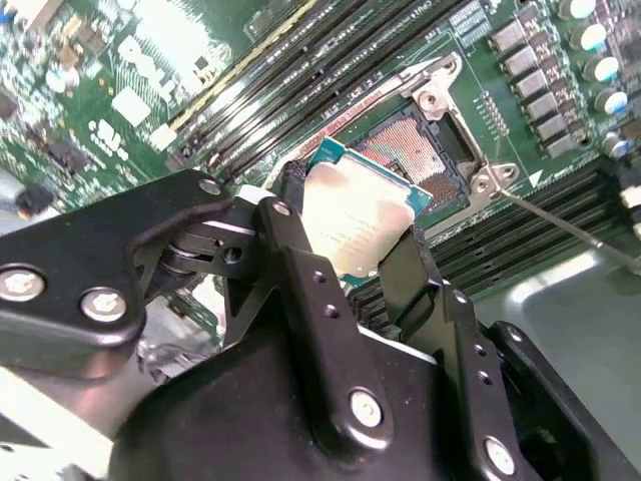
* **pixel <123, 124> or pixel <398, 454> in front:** pixel <398, 454>
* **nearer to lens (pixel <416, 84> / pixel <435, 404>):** pixel <435, 404>
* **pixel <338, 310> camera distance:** 0.080 m
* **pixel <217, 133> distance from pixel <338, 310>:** 0.117 m
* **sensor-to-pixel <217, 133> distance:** 0.169 m
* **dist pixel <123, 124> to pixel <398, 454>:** 0.170 m
